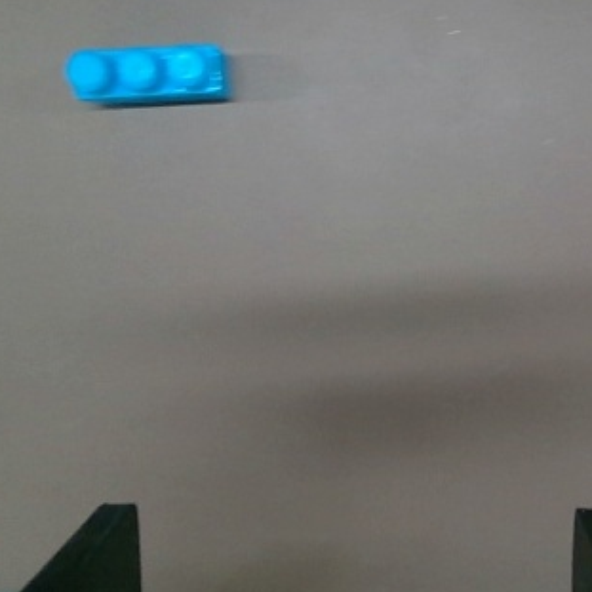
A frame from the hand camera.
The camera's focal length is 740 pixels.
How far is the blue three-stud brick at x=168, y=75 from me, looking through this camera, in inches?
About 18.9 in from the camera.
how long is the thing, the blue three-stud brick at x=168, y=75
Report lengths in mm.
Looks like 100 mm.
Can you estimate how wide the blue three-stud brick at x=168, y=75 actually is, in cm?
I'd say 3.7 cm.
